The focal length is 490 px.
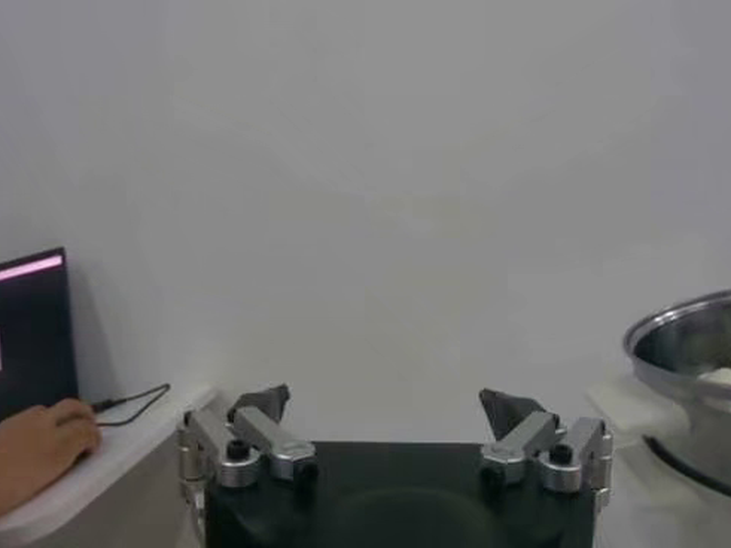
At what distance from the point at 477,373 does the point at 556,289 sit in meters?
0.153

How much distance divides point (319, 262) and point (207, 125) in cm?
25.0

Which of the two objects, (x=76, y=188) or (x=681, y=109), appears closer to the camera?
(x=681, y=109)

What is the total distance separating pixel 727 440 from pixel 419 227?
0.429 meters

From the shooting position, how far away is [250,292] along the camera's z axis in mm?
705

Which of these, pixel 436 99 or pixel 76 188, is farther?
pixel 76 188

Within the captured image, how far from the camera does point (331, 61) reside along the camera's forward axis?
2.156ft

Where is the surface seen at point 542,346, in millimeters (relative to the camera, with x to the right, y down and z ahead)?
(237, 97, 653)

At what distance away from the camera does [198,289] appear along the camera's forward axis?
2.348 feet

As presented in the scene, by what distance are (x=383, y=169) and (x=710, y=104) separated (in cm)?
41.2

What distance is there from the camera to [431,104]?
2.114ft

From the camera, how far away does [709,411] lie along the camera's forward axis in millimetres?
301

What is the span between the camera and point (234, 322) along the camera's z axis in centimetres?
71.2

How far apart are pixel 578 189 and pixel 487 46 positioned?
21.7 cm

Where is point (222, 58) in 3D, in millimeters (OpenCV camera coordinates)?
(-198, -298, 678)

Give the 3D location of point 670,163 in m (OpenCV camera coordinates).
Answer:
(0.383, -0.139, 0.609)

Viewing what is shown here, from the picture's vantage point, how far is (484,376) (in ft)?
2.191

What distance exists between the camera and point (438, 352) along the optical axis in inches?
26.54

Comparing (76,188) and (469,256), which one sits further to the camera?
(76,188)

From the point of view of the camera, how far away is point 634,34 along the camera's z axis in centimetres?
60.1

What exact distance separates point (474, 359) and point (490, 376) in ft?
0.103
